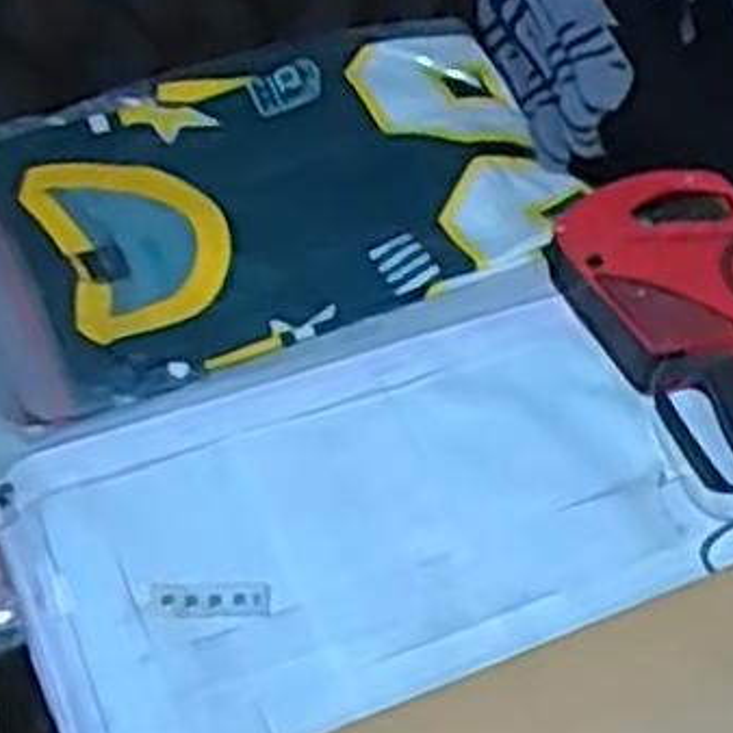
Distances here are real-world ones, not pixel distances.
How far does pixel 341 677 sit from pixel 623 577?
154 mm

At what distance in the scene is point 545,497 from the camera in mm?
795

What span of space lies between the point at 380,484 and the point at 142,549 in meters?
0.133

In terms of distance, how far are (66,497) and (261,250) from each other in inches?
8.93

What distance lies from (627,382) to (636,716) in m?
0.225

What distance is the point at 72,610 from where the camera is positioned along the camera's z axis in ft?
2.458

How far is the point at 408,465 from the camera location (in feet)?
2.681

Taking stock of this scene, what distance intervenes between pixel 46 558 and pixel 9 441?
90 millimetres

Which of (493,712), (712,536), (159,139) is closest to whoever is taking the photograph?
(493,712)

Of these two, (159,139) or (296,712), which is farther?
(159,139)

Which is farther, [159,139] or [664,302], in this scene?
[159,139]

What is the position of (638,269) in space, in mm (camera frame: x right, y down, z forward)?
(159, -56, 857)

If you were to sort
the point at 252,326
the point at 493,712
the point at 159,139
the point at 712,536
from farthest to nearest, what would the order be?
the point at 159,139 → the point at 252,326 → the point at 712,536 → the point at 493,712

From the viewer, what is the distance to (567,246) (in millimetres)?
870

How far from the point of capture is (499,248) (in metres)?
0.940

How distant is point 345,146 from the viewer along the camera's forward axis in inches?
38.69

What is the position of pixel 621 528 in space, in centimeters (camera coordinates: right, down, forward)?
(13.5, 8.6, 78.1)

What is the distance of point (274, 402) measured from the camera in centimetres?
84.1

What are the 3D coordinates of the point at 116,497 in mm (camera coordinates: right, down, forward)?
(-133, 70, 789)

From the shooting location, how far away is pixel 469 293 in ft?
2.968

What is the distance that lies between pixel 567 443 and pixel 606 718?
17.9 centimetres

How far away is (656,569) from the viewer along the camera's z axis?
30.09 inches

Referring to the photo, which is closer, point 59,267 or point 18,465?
point 18,465
